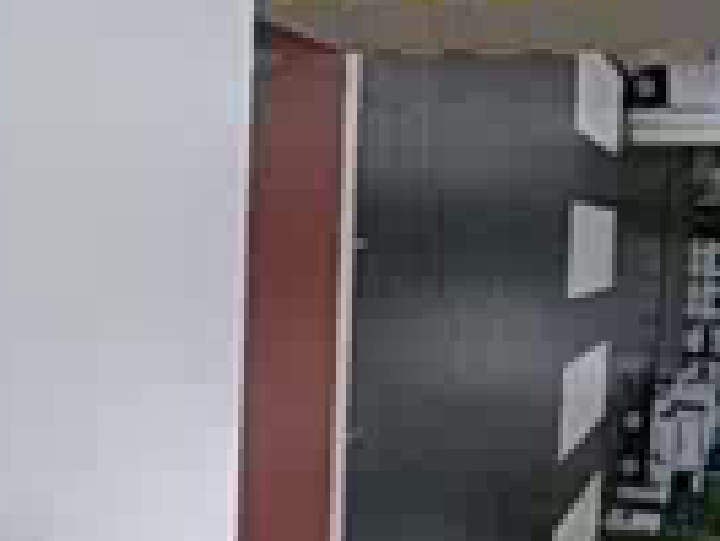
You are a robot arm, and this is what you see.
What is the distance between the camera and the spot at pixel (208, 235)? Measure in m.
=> approximately 0.49 m
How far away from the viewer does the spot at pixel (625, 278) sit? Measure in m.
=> approximately 8.94 m
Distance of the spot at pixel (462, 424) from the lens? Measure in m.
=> approximately 4.47 m
